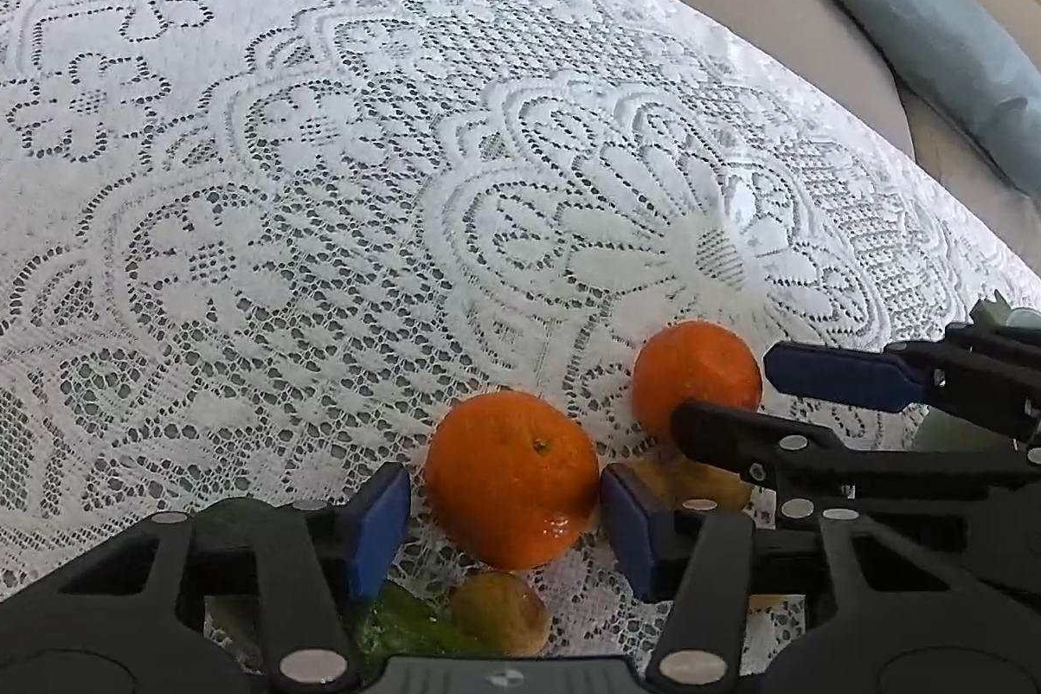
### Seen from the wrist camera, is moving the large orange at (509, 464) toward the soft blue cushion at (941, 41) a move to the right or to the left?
Right.

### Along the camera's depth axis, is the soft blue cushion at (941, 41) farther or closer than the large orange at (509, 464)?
Farther.

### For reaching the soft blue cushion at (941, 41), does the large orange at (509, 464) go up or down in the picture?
Up.

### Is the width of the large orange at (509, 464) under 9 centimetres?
Yes.

